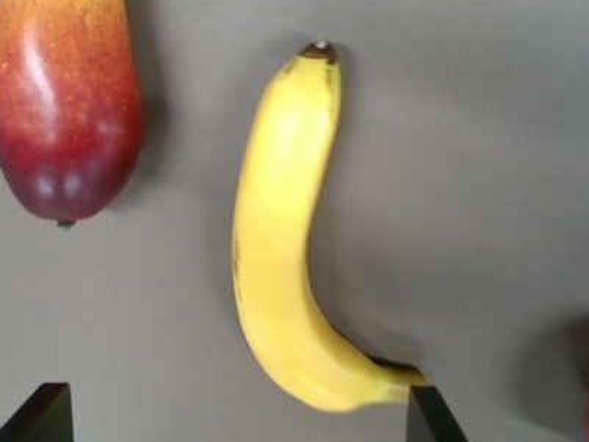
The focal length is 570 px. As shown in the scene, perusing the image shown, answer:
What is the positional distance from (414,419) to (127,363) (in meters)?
0.237

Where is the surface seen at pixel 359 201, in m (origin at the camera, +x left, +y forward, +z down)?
(-0.032, 0.284, -0.010)

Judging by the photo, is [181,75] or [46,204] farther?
[181,75]

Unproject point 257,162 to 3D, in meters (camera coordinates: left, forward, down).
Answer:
(0.016, 0.245, -0.025)

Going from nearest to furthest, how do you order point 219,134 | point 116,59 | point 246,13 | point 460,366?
point 116,59, point 246,13, point 219,134, point 460,366

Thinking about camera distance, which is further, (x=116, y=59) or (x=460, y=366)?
(x=460, y=366)

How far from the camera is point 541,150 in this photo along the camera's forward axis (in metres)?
0.264

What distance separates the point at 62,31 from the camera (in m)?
0.218

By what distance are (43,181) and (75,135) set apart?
0.027 meters

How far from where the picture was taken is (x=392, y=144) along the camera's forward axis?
27.1cm

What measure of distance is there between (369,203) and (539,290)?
96mm

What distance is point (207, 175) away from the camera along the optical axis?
0.288 metres

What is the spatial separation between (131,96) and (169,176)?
5.9 centimetres

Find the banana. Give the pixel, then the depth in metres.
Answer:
(278, 237), 0.255 metres

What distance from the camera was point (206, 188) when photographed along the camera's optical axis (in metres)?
0.291

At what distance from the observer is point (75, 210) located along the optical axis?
0.253m

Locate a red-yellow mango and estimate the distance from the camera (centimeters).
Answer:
(63, 84), 22.3 centimeters

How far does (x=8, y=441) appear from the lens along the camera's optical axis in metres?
0.119

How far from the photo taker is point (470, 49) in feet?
0.823
